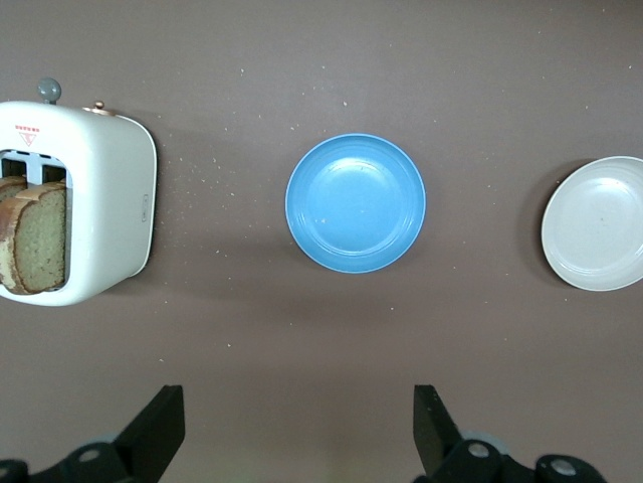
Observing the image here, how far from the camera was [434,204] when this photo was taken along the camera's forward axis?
1.896 feet

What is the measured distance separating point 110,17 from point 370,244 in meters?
0.473

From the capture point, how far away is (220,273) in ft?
1.962

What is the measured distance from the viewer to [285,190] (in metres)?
0.572

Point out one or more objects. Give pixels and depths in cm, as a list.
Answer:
- blue plate (354, 201): 56.9 cm

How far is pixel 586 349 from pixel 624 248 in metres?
0.174

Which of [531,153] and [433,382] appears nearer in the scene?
[531,153]

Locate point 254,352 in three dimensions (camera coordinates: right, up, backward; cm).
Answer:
(-11.3, -17.2, -62.6)

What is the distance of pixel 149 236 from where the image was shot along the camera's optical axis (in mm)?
564

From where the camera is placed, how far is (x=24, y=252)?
368 mm

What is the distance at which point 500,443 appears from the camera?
2.173 ft

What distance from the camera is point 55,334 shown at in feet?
2.026

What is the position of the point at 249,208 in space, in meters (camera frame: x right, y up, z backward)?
(-0.112, 0.054, -0.577)

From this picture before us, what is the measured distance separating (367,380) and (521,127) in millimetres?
453

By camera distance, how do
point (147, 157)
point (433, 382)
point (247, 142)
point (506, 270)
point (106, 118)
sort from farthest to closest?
1. point (433, 382)
2. point (506, 270)
3. point (247, 142)
4. point (147, 157)
5. point (106, 118)

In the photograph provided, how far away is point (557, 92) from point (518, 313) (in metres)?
0.332

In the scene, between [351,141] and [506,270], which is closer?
[351,141]

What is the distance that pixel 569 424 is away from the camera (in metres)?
0.656
